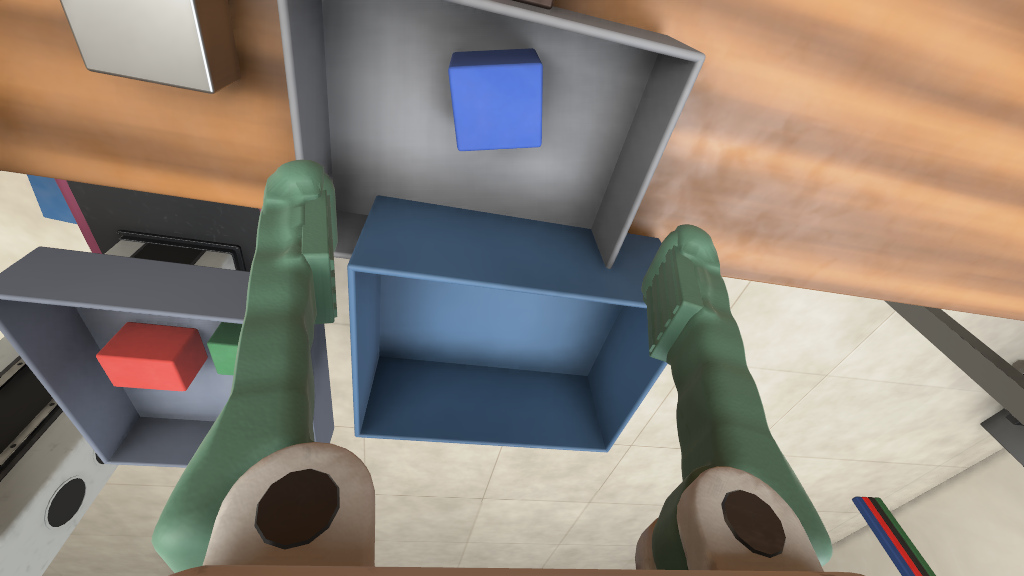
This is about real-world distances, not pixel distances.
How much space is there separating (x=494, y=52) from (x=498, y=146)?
47 millimetres

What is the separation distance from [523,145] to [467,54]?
0.173 ft

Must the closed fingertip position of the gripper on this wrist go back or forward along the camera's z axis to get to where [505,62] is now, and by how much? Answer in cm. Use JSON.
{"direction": "forward", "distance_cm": 6.0}

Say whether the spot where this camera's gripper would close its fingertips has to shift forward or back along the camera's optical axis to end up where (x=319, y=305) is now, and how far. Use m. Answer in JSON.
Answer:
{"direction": "back", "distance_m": 0.035}

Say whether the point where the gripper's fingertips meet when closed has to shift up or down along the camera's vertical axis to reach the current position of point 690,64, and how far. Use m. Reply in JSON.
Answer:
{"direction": "up", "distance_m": 0.084}

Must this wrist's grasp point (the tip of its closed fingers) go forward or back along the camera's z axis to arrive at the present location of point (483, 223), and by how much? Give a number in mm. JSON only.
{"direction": "forward", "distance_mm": 133}

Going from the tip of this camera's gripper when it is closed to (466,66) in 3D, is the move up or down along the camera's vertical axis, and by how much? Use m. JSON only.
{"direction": "up", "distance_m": 0.084}

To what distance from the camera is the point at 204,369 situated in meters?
0.362

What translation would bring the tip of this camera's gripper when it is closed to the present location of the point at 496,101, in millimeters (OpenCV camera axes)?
(-5, -72, 67)

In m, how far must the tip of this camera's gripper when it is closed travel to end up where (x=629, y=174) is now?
0.136

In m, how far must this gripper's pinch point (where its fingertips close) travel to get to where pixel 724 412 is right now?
0.080

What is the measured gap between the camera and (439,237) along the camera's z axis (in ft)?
0.804

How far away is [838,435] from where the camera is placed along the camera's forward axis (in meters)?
1.991

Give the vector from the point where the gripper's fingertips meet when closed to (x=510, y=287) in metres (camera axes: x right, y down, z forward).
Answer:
(0.002, 0.017, 0.090)

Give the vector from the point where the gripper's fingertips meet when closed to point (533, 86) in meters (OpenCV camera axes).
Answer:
(0.013, -0.078, 0.063)

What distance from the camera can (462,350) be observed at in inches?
14.37

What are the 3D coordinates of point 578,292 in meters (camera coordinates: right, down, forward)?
(0.037, 0.002, 0.232)

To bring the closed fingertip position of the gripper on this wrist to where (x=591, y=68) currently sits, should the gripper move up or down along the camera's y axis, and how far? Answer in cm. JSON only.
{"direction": "up", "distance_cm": 10.2}

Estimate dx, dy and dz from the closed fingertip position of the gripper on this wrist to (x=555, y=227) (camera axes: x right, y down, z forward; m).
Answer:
(0.032, -0.023, 0.149)

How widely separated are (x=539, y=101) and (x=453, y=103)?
42 mm
